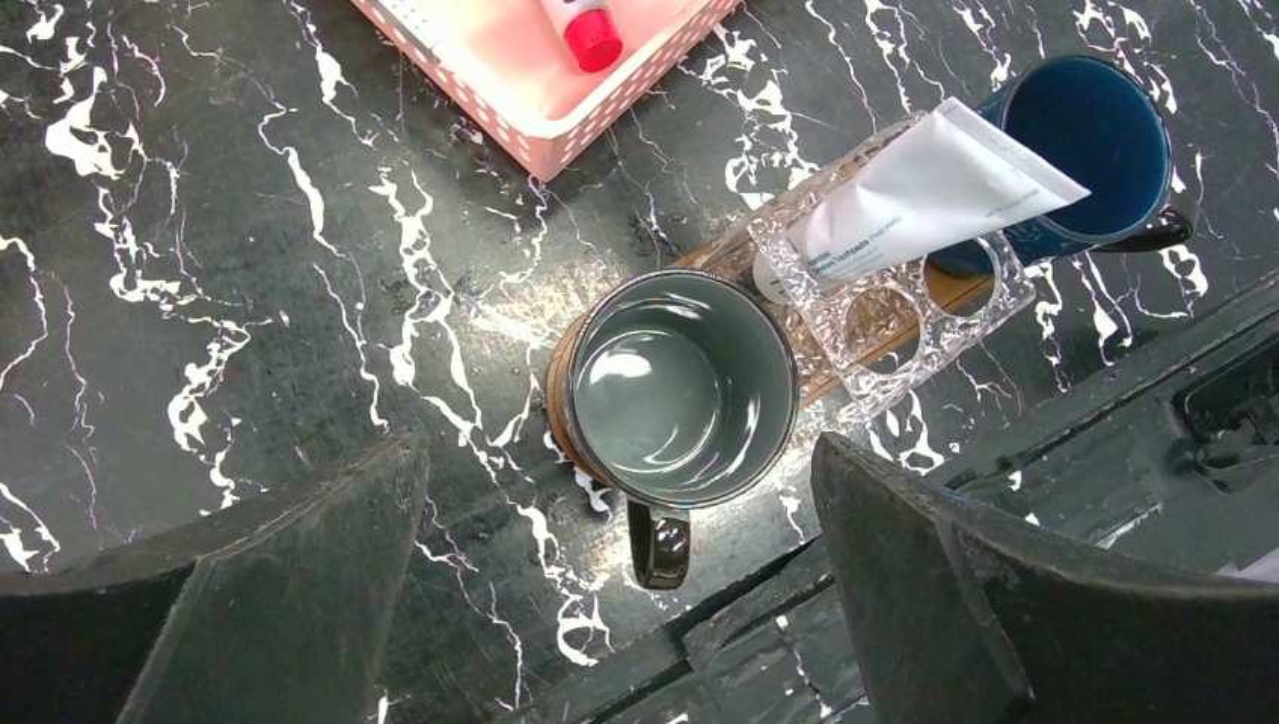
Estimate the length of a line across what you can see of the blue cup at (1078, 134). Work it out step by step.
True size: about 9.1 cm
Endpoints: (1060, 58), (1105, 249)
Size in the image = sqrt((1105 - 1060)^2 + (249 - 58)^2) = 196 px
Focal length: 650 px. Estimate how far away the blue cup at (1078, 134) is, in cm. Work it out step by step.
Depth = focal length * true size / size in the image = 650 * 9.1 / 196 = 30.2 cm
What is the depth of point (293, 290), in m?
0.333
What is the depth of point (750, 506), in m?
0.362
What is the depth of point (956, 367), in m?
0.392
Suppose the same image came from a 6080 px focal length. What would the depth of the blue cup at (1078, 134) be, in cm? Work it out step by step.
Depth = focal length * true size / size in the image = 6080 * 9.1 / 196 = 282.3 cm
